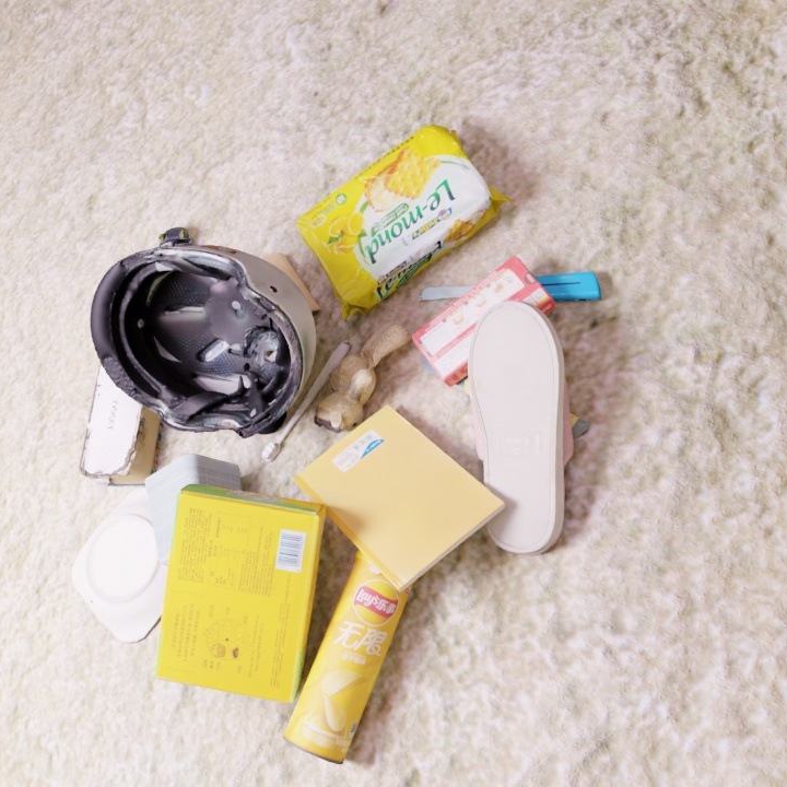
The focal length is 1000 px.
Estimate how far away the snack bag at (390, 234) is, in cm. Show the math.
Opposite edges: (324, 270), (472, 163)
Real size across the line of sight ≈ 22.6 cm
Size in pixels = √((472 − 324)² + (270 − 163)²) = 183 px
Depth = focal length × real size / size in pixels = 1000 × 22.6 / 183 = 123.5 cm
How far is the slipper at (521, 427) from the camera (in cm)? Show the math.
Opposite edges: (508, 300), (538, 553)
Real size across the line of sight ≈ 27.3 cm
Size in pixels = √((538 − 508)² + (553 − 300)²) = 255 px
Depth = focal length × real size / size in pixels = 1000 × 27.3 / 255 = 107.1 cm
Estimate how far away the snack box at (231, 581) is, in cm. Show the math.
Opposite edges: (253, 493), (223, 691)
Real size across the line of sight ≈ 21.6 cm
Size in pixels = √((253 − 223)² + (691 − 493)²) = 200 px
Depth = focal length × real size / size in pixels = 1000 × 21.6 / 200 = 108.0 cm
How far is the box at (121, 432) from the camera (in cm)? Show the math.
Opposite edges: (105, 369), (86, 476)
Real size across the line of sight ≈ 14.4 cm
Size in pixels = √((105 − 86)² + (476 − 369)²) = 109 px
Depth = focal length × real size / size in pixels = 1000 × 14.4 / 109 = 132.1 cm
